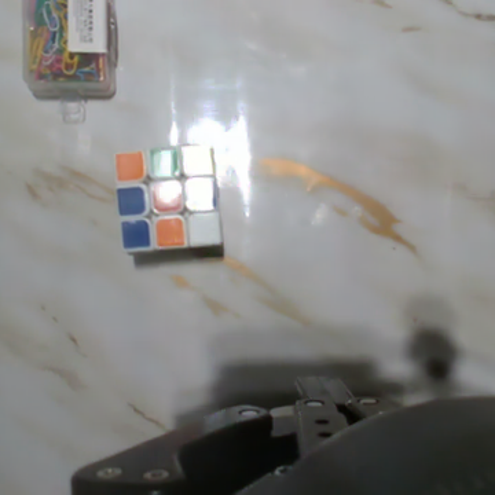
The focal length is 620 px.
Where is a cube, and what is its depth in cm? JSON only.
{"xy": [168, 186], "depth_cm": 33.3}
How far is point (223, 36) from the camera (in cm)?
38.7
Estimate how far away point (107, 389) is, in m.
0.39
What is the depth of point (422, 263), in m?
0.38
